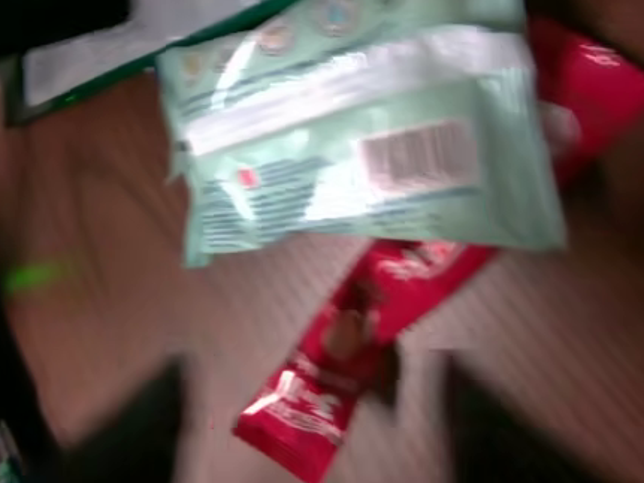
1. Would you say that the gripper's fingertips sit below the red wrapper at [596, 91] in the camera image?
Yep.
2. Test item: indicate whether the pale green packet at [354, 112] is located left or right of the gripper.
Right!
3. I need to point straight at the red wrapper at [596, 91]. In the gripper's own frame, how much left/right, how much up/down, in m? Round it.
The sideways and vertical offset from the gripper's axis to the red wrapper at [596, 91] is 0.07 metres right and 0.05 metres up.
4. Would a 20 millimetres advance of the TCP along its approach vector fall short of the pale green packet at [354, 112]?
Yep.
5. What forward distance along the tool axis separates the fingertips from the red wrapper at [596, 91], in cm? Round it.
Estimated 5 centimetres.
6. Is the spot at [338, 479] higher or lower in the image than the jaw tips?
In the image, the spot at [338, 479] appears lower than the jaw tips.
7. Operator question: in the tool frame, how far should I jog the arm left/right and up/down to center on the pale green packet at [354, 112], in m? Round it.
The gripper should go 0.01 metres right and 0.04 metres up.
